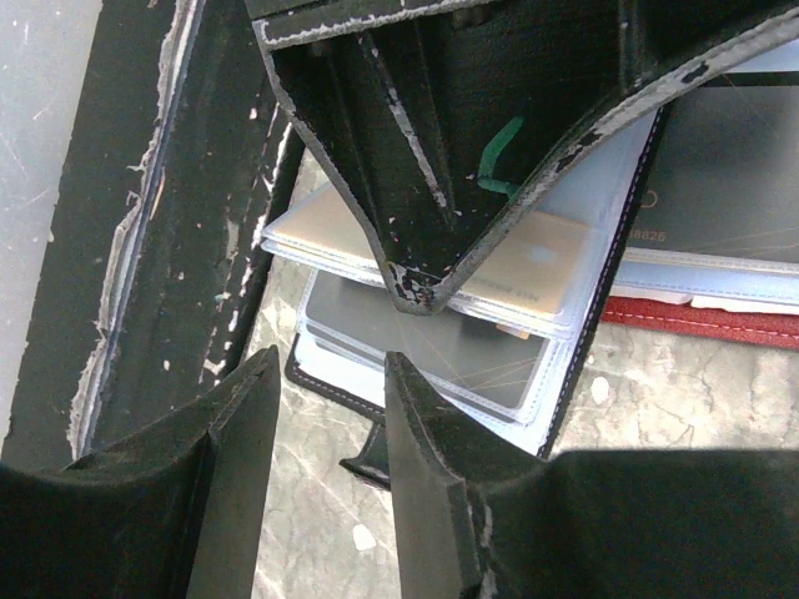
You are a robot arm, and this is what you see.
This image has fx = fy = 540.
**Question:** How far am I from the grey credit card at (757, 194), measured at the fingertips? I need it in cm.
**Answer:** 13.4cm.

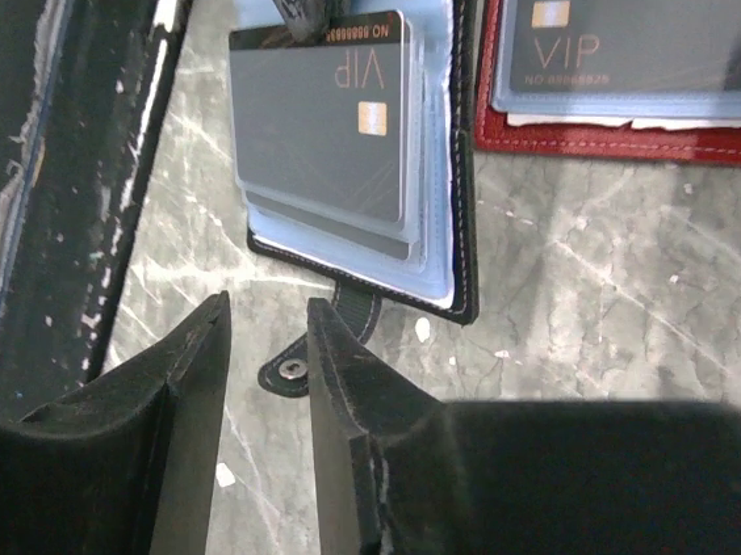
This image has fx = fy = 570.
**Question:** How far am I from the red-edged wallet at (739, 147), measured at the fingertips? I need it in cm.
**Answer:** 15.1cm.

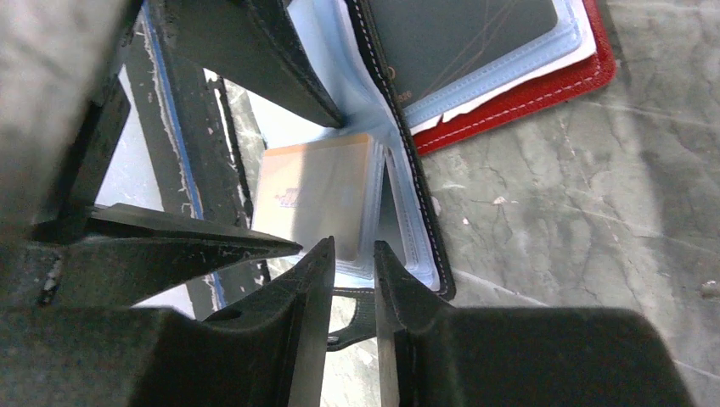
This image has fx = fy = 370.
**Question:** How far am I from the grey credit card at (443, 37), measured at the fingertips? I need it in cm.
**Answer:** 8.6cm.

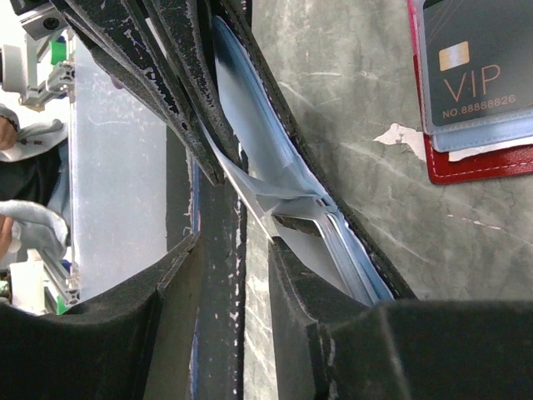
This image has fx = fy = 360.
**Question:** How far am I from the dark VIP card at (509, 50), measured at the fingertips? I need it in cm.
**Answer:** 12.3cm.

